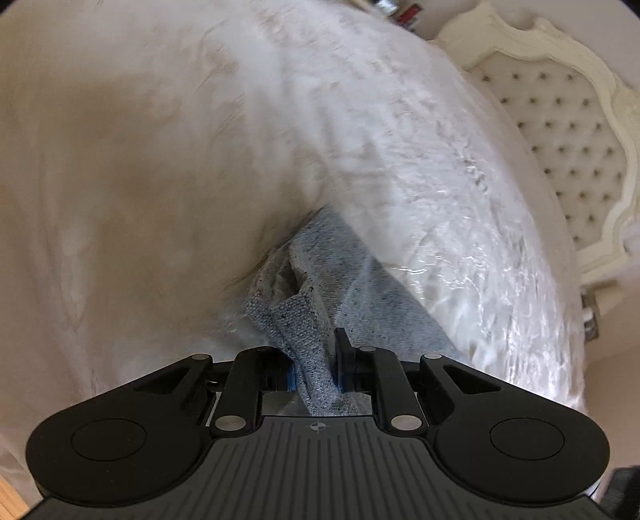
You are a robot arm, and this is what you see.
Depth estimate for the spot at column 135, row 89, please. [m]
I'd say 0.144 m.
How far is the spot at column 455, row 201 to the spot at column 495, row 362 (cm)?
My estimate is 24.6 cm.
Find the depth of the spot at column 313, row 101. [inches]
Around 10.8 in.
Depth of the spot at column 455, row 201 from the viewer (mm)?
418 mm.
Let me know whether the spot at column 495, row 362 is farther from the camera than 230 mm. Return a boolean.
true
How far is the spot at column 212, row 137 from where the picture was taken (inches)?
About 7.2 in from the camera.
